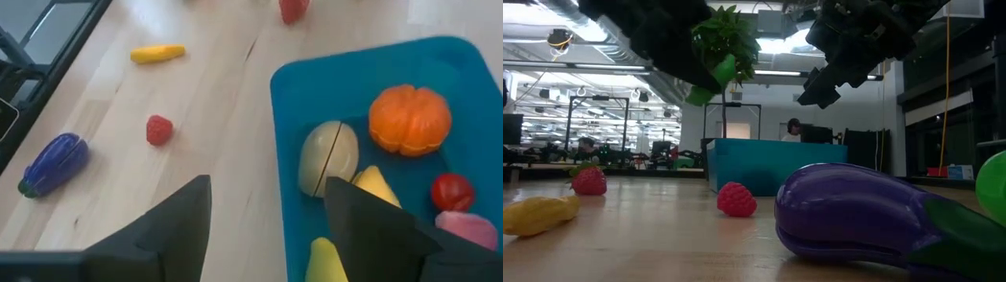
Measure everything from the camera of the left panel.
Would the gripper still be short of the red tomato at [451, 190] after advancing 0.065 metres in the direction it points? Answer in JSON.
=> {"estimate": true}
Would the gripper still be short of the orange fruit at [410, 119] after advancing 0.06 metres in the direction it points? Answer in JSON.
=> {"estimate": true}
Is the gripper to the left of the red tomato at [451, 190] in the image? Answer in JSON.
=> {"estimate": true}
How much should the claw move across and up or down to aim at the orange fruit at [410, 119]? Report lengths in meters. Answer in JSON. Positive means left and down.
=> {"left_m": -0.103, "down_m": 0.000}
